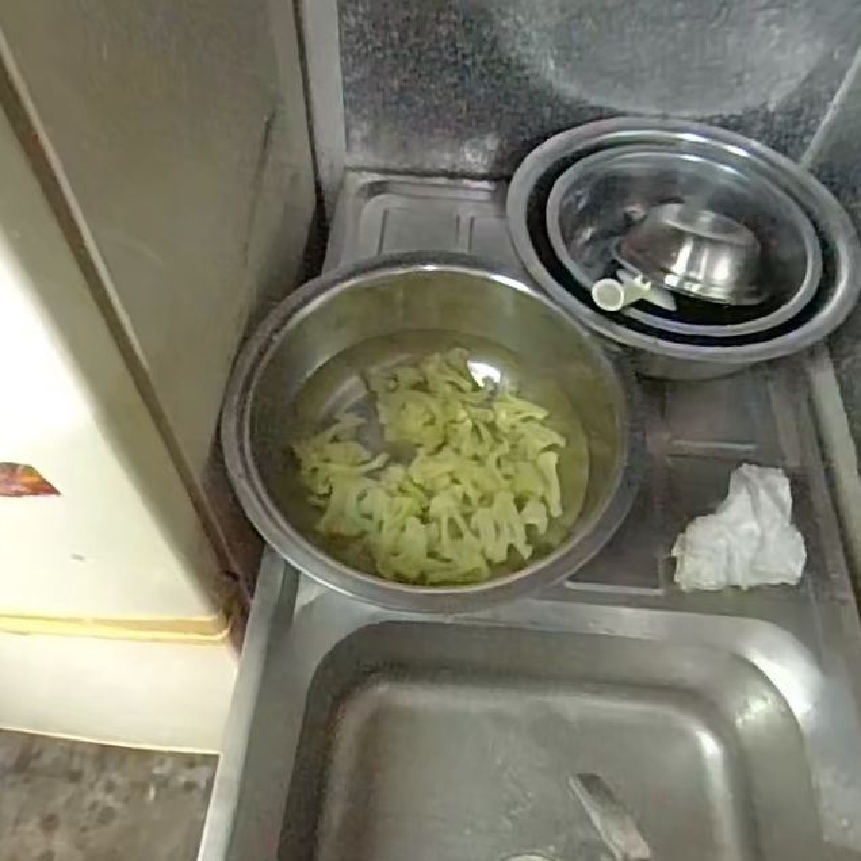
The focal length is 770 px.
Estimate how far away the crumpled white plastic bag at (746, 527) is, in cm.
65.1
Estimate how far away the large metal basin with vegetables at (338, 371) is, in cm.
66.2
